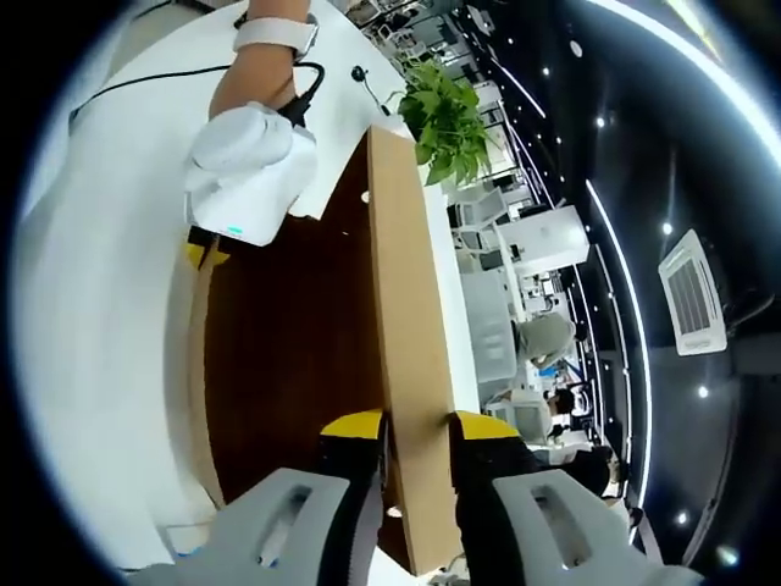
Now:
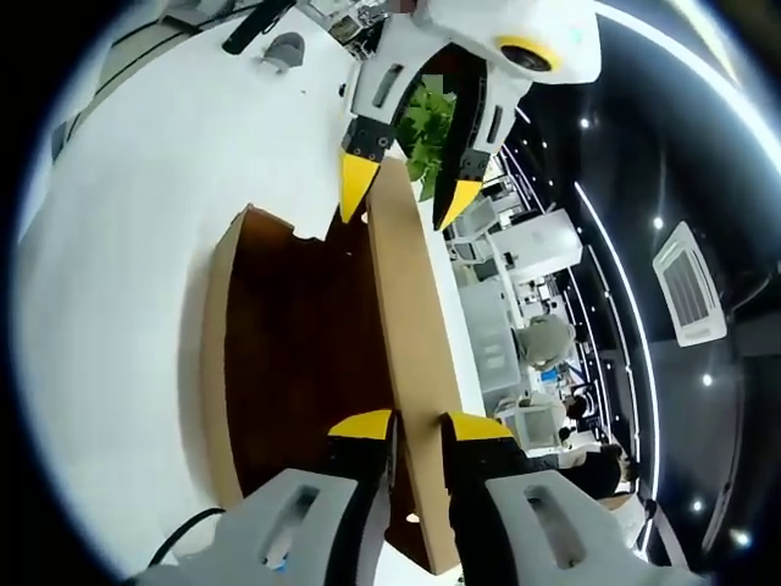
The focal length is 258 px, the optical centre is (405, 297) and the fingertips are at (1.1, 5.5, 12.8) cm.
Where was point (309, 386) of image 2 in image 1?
[297, 365]
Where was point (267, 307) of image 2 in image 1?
[257, 286]
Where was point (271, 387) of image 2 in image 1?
[258, 365]
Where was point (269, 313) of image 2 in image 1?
[258, 292]
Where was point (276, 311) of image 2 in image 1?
[266, 291]
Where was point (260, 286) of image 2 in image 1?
[251, 264]
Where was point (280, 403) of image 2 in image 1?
[266, 381]
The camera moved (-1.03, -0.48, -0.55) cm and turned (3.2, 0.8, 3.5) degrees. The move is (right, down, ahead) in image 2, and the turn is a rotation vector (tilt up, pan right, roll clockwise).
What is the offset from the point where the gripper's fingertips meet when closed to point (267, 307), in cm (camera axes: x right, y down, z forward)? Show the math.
Same point in image 1: (257, 286)
Lens distortion: too large to triangulate
Depth by eye: about 28.6 cm
Right of the camera: about -16.9 cm
Down from the camera: about 1.2 cm
From the fingertips = (right, down, depth) - fingertips = (-16.9, 1.2, 28.6) - (1.1, 5.5, 12.8) = (-18.0, -4.3, 15.8) cm
Would the fingertips close on that exact spot? no
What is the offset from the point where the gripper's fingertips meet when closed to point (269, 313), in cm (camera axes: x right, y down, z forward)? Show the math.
Same point in image 1: (258, 292)
Lens distortion: too large to triangulate
Depth by eye: about 28.5 cm
Right of the camera: about -16.7 cm
Down from the camera: about 2.0 cm
From the fingertips = (right, down, depth) - fingertips = (-16.7, 2.0, 28.5) - (1.1, 5.5, 12.8) = (-17.8, -3.5, 15.7) cm
Would the fingertips close on that exact spot? no
